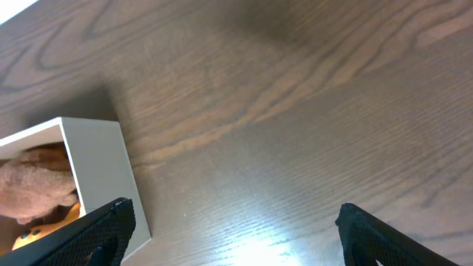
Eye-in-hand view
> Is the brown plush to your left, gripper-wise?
yes
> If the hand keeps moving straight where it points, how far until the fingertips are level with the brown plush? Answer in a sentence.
The forward distance from the fingertips along the gripper's pointing direction to the brown plush is 187 millimetres.
